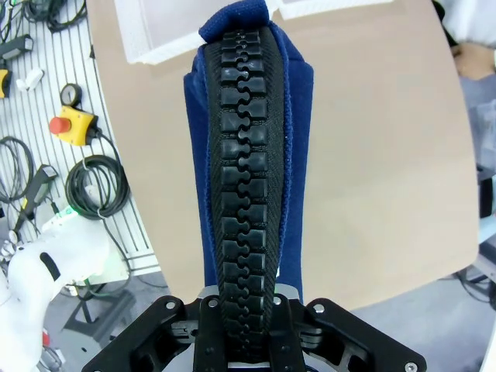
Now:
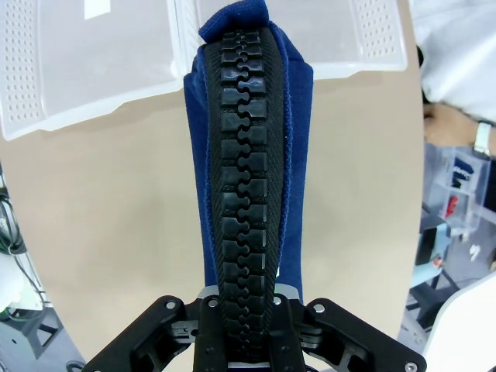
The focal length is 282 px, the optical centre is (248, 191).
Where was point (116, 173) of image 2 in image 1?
hidden
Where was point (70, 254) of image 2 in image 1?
[176, 178]
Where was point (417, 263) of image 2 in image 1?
[481, 214]
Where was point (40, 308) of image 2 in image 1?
[126, 277]
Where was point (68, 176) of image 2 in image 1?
[179, 104]
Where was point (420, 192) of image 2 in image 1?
[461, 92]
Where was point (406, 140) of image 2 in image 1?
[438, 51]
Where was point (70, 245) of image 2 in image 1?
[178, 168]
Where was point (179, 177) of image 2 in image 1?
hidden
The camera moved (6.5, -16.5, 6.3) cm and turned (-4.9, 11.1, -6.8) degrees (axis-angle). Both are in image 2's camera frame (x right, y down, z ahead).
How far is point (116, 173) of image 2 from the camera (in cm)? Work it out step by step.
In image 1: hidden, so can't triangulate
Estimated depth: about 31.4 cm
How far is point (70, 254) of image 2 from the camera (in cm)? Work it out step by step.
In image 1: (176, 178)
Lens distortion: too large to triangulate
Estimated depth: about 34.0 cm
